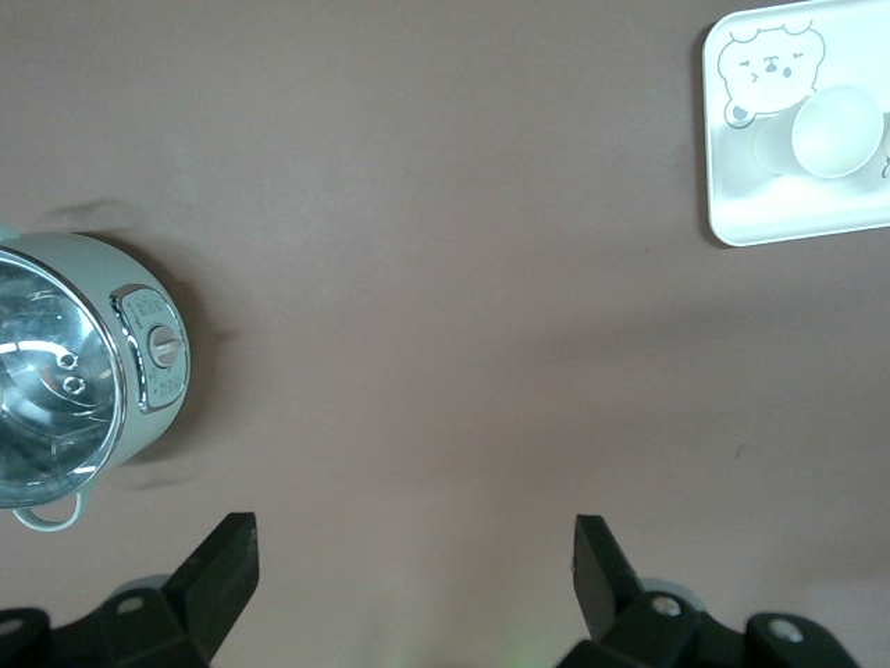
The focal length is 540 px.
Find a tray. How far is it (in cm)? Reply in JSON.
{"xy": [771, 56], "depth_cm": 52.2}
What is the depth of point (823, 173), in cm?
47.8
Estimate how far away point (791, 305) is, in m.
0.574
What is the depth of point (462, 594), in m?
0.655
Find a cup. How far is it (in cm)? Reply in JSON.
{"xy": [823, 138], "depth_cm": 48.5}
